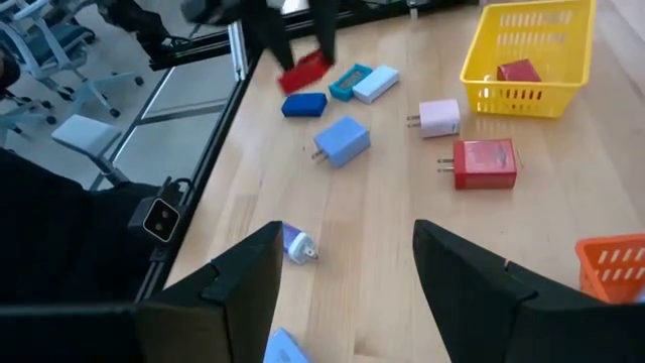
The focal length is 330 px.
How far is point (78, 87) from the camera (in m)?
2.730
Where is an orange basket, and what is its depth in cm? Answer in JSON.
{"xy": [610, 255], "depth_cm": 22.4}
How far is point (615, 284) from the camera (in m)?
0.243
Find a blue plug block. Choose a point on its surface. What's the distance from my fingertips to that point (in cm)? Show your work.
Where the fingertips would meet: pixel (353, 235), depth ≈ 10.9 cm
Blue plug block: pixel (341, 141), depth ≈ 39.4 cm
Ahead = object depth − fingertip depth = 39.4 − 10.9 = 28.5 cm
Right of the fingertips ≈ 1.3 cm
Down from the fingertips ≈ -6.4 cm
Distance = √(ahead² + right² + down²) = √(28.5² + 1.3² + (-6.4)²) = 29.2 cm
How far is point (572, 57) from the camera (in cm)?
36.2
